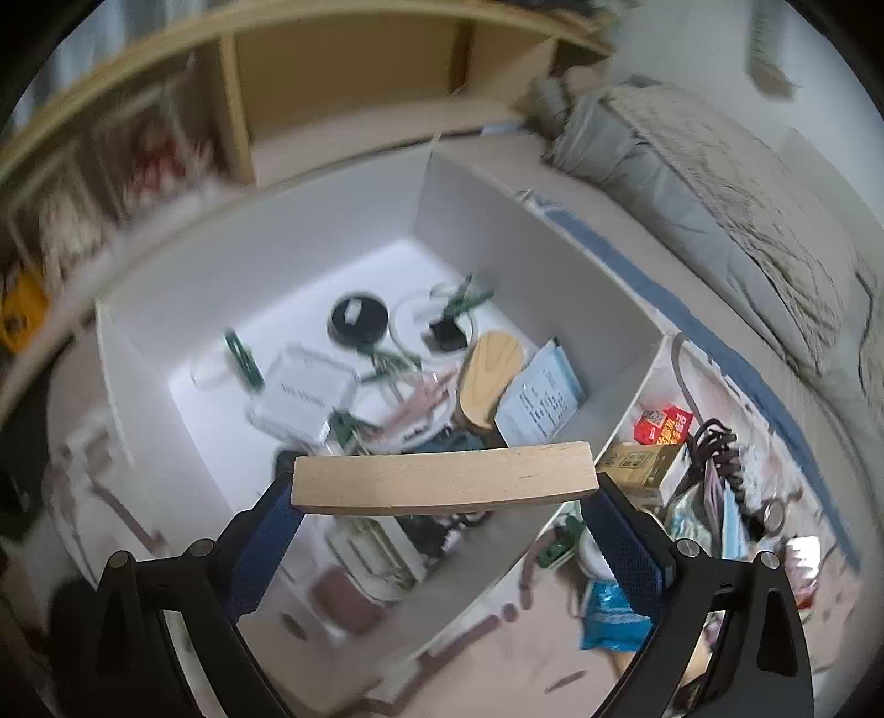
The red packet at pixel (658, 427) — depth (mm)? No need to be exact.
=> 283 mm
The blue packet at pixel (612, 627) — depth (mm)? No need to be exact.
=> 174 mm
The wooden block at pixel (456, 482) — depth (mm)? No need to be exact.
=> 98 mm
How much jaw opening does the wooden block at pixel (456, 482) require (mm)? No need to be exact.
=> 18 mm
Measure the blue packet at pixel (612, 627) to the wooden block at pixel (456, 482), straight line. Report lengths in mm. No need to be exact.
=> 202 mm
